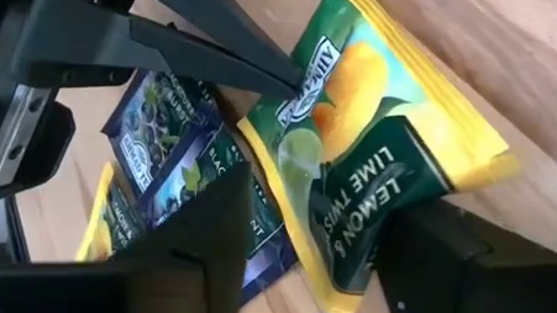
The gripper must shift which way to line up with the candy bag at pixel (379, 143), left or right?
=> right
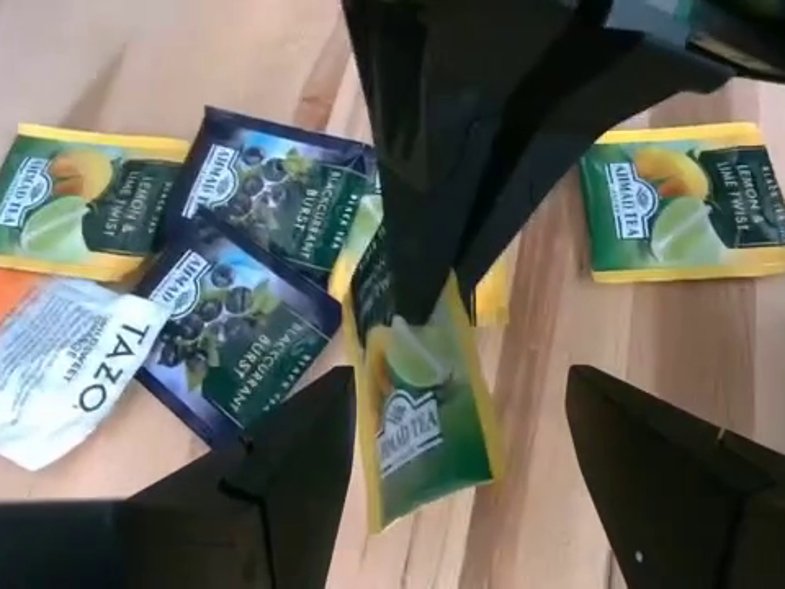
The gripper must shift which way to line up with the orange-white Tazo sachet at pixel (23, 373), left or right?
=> left
